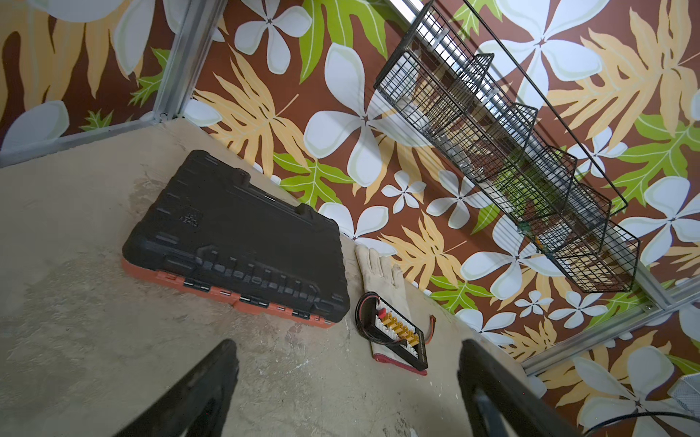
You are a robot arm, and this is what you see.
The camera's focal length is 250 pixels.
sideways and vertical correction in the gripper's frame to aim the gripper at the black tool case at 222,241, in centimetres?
14.0 centimetres to the left; 6.2 centimetres down

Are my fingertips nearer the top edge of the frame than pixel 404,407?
yes

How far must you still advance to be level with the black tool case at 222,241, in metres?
0.177 metres

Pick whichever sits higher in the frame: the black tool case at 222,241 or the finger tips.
the black tool case at 222,241

